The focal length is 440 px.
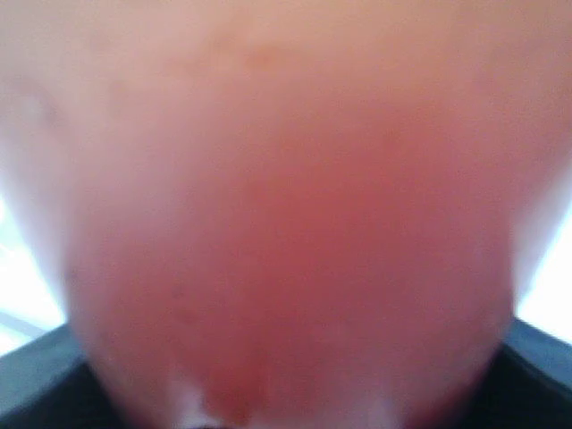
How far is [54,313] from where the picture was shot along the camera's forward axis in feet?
0.69

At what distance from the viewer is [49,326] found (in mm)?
209

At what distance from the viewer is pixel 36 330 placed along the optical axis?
0.687 ft

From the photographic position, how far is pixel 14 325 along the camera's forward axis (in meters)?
0.21
